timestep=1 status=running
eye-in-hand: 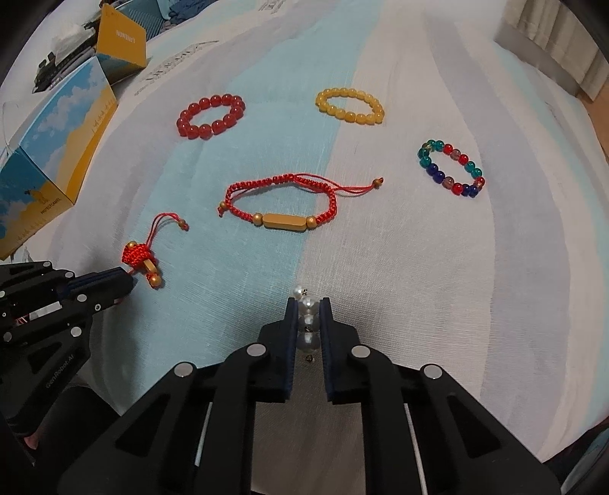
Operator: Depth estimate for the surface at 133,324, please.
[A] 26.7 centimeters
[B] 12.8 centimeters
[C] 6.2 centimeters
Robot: B
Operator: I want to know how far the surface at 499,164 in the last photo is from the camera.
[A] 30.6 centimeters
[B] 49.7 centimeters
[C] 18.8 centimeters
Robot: C
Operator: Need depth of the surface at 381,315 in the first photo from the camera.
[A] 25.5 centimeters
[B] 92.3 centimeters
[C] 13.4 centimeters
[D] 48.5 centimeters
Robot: C
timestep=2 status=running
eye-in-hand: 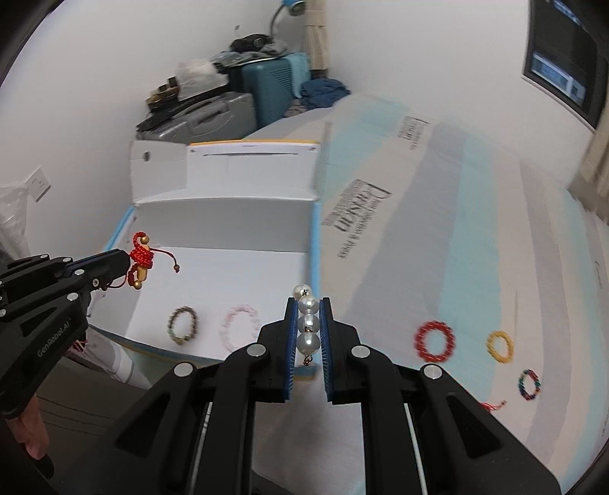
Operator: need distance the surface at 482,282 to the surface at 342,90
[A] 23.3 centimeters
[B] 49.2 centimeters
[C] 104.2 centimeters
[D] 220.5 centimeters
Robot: C
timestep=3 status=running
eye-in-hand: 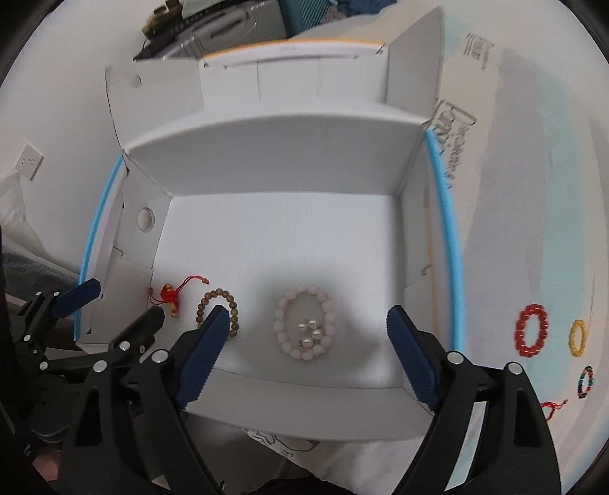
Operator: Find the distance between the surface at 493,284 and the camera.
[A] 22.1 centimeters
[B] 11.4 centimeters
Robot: A
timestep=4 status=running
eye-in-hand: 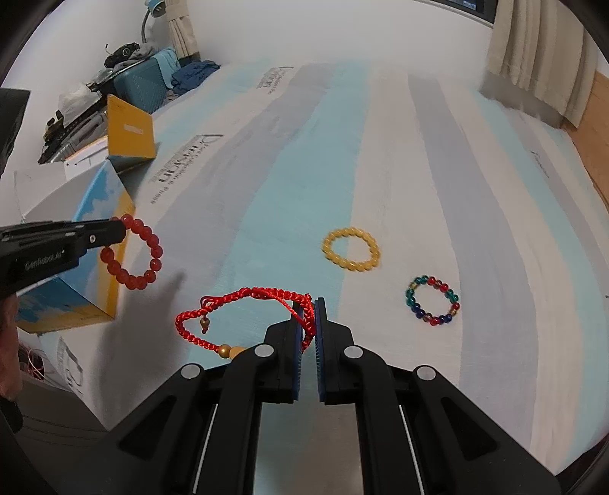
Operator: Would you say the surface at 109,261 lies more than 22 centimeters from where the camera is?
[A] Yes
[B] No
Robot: B
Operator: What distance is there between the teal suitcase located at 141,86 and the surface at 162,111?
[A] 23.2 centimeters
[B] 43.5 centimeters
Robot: A
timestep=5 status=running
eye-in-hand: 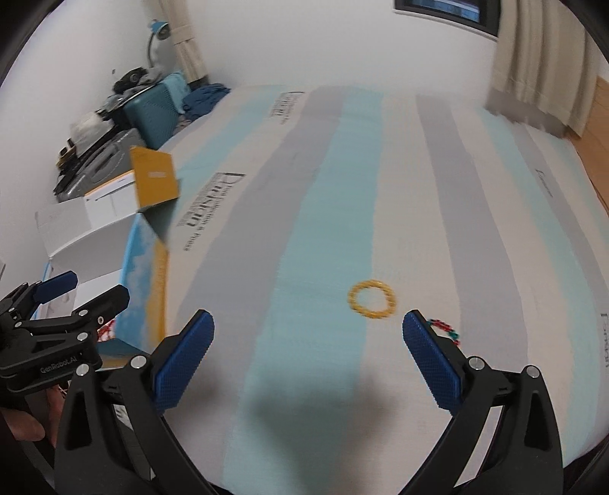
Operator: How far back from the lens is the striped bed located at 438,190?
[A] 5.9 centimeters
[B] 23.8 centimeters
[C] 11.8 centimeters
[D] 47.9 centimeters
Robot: D
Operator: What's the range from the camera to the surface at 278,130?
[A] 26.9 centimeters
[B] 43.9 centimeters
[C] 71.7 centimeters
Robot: C
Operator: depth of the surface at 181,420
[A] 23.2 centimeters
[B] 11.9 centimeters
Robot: A
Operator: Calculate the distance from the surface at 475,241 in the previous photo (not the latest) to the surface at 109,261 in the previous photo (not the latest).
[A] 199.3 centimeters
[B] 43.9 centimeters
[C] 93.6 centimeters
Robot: B
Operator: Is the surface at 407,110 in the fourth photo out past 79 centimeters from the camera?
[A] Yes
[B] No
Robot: B
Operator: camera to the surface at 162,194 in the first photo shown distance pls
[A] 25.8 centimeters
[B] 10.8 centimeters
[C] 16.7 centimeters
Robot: C
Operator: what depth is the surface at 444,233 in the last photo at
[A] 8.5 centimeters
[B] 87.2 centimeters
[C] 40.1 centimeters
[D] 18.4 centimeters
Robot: C
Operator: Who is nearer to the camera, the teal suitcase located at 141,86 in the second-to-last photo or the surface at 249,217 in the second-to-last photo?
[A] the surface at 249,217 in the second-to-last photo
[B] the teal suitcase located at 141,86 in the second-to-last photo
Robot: A
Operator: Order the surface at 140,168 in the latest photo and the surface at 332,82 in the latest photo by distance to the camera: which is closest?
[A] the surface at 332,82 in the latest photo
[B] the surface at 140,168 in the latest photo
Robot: B
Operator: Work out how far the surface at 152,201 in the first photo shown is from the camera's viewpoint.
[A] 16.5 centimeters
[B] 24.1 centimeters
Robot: A
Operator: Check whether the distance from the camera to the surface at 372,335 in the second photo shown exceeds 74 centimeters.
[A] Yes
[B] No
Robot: B
